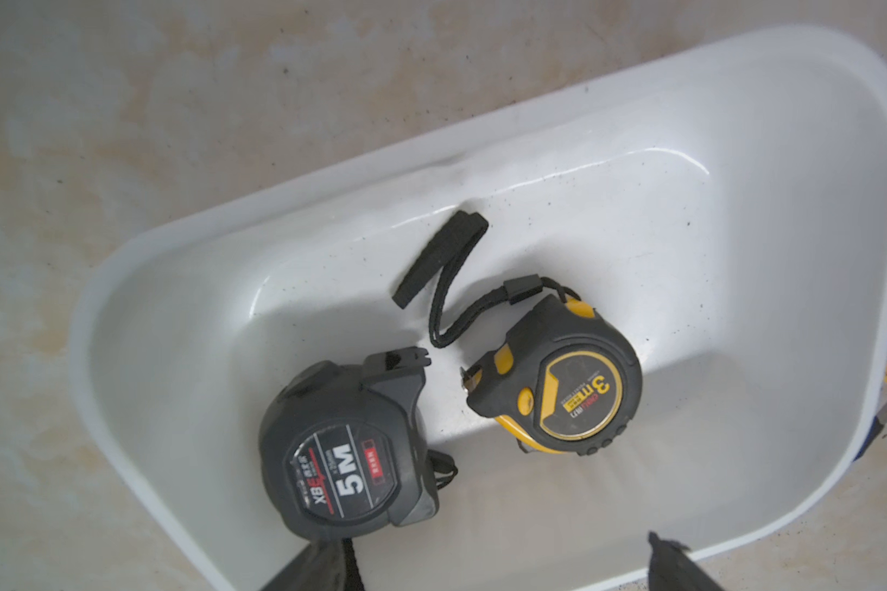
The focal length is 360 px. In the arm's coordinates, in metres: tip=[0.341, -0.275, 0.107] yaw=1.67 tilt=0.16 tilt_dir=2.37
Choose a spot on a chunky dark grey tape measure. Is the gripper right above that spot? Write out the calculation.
Chunky dark grey tape measure: at (349, 462)
Spot straight below the gripper: (457, 386)
Gap right in the image ≈ -0.045 m
Gap up in the image ≈ -0.008 m
Image right, in the arm's axes = (cos(yaw), sin(yaw)) = (cos(1.67), sin(1.67)) = (-0.099, 0.995)
Image up, in the arm's axes = (-sin(yaw), cos(yaw)) = (-0.995, -0.099)
Move = gap right × image right + gap up × image up = -0.045 × (-0.099, 0.995) + (-0.008) × (-0.995, -0.099) = (0.012, -0.044) m
Target = tip + move = (0.341, -0.275) + (0.012, -0.044) = (0.353, -0.319) m
Distance to move = √(0.012² + (-0.044)²) = 0.046 m
Lined up (within 0.02 m)? 0.046 ≥ 0.02, so no
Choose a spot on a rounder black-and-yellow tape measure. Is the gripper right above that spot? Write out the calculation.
Rounder black-and-yellow tape measure: at (558, 388)
Spot straight below the gripper: (457, 386)
Gap right in the image ≈ 0.037 m
Gap up in the image ≈ 0.015 m
Image right, in the arm's axes = (cos(yaw), sin(yaw)) = (cos(1.67), sin(1.67)) = (-0.099, 0.995)
Image up, in the arm's axes = (-sin(yaw), cos(yaw)) = (-0.995, -0.099)
Move = gap right × image right + gap up × image up = 0.037 × (-0.099, 0.995) + 0.015 × (-0.995, -0.099) = (-0.019, 0.035) m
Target = tip + move = (0.341, -0.275) + (-0.019, 0.035) = (0.322, -0.240) m
Distance to move = √((-0.019)² + 0.035²) = 0.040 m
Lined up (within 0.02 m)? 0.040 ≥ 0.02, so no
